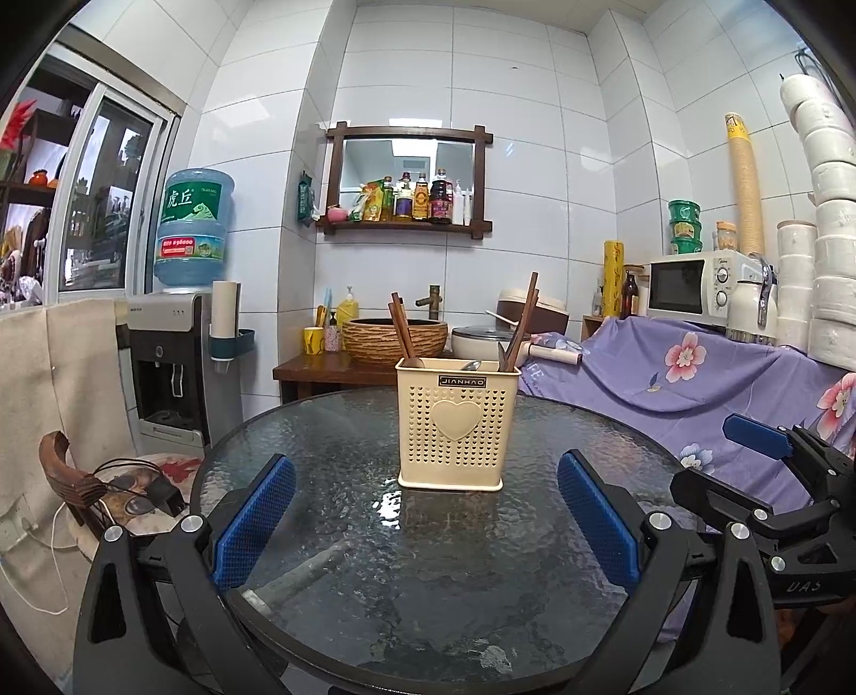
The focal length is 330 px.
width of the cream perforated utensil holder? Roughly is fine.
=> 5 in
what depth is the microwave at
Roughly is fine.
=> 33 in
